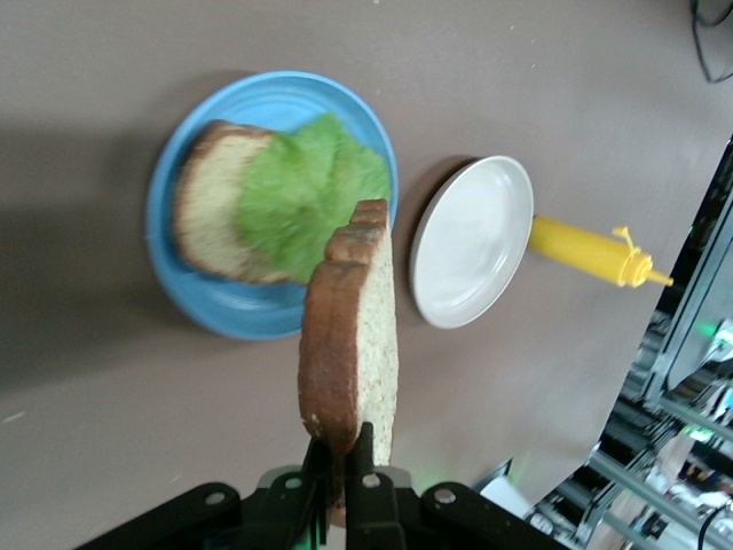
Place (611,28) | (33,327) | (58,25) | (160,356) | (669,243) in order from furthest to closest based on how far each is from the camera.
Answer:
(669,243), (611,28), (160,356), (33,327), (58,25)

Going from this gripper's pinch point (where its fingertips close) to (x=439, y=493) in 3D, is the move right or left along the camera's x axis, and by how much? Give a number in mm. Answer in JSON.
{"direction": "right", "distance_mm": 27}

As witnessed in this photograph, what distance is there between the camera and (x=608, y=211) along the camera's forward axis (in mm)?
773

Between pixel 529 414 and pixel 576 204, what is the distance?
44.6 centimetres

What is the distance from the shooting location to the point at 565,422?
42.84 inches

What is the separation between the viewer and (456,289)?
1.775 feet

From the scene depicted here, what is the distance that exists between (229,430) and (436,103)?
35.9 cm

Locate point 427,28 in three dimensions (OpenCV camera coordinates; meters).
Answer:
(0.049, -0.216, 0.379)

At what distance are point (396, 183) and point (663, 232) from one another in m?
0.915

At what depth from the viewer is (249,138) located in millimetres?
292

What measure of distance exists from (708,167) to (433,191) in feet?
3.267

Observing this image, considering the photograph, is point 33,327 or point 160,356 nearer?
point 33,327

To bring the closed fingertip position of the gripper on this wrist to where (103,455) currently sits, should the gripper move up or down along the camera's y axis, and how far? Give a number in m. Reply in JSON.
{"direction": "down", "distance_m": 0.070}

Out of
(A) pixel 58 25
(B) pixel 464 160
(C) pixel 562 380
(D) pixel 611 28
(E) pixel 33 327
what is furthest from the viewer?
(C) pixel 562 380

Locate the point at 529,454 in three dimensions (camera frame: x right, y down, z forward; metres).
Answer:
(0.360, 0.394, 0.997)

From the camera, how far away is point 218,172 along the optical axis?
28.6 cm

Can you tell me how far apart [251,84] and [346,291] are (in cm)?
21.5

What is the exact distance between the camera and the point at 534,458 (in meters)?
1.031

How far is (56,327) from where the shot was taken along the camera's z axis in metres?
0.280

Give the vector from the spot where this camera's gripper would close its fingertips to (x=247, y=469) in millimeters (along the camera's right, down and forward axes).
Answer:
(-110, 124, 271)

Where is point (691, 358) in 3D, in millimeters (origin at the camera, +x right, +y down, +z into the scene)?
(1518, 370, 2079)

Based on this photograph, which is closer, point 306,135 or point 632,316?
point 306,135

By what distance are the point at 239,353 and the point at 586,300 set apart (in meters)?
0.724

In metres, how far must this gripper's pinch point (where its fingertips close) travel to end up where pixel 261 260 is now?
0.193

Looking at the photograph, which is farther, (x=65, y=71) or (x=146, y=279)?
(x=146, y=279)

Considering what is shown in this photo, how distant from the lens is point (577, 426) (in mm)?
1180

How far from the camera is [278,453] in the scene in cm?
45.7
